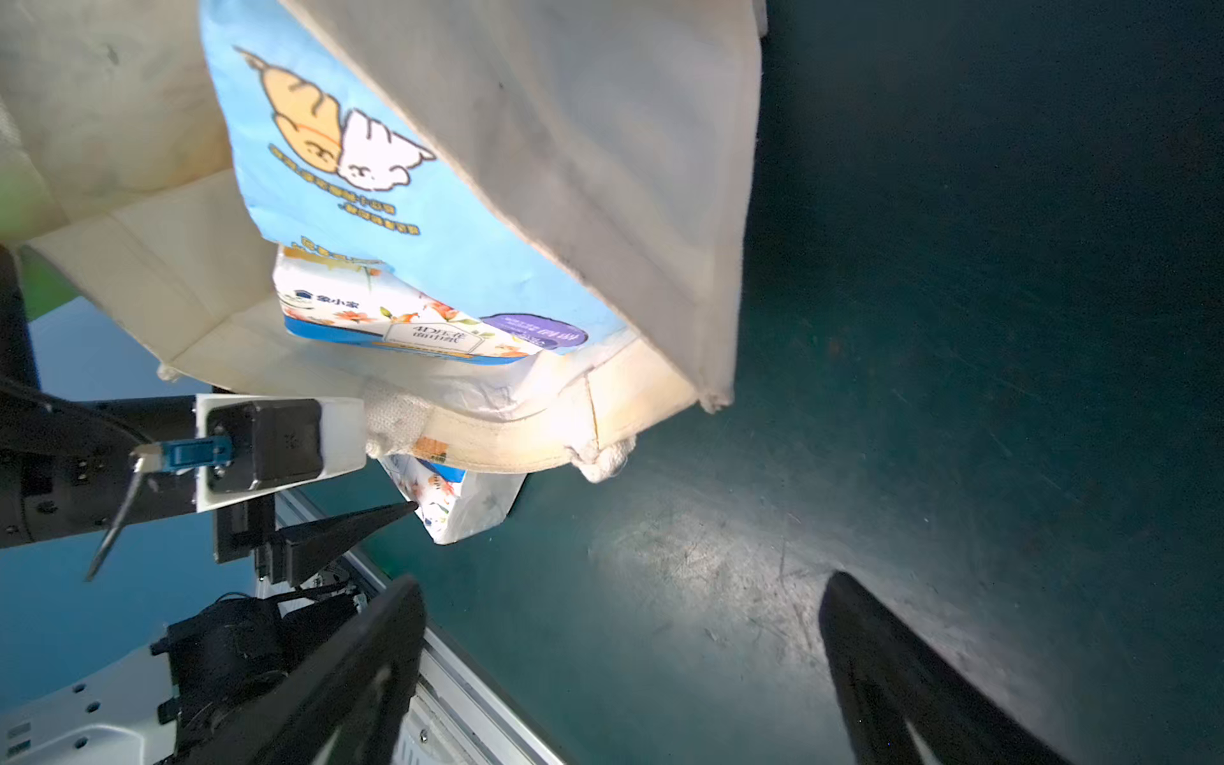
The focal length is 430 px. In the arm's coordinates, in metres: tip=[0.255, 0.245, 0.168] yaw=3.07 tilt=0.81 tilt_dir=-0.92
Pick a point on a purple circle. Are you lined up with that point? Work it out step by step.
Purple circle: at (541, 332)
Where the gripper would land if it went straight down: (786, 502)
Gap right in the picture ~ -0.063 m
Gap up in the picture ~ 0.073 m
Picture right, in the arm's axes = (cos(yaw), sin(yaw)) = (cos(3.07), sin(3.07)) = (-0.997, 0.072)
Picture up, in the arm's axes = (-sin(yaw), cos(yaw)) = (-0.072, -0.997)
Move = gap right * picture right + gap up * picture up = -0.063 * (-0.997, 0.072) + 0.073 * (-0.072, -0.997) = (0.058, -0.077) m
Goal = tip + move = (0.255, 0.245) + (0.058, -0.077) = (0.313, 0.168) m
Length of the move = sqrt(0.058**2 + (-0.077)**2) = 0.096 m
Lined up (within 0.02 m)? 0.096 >= 0.02, so no
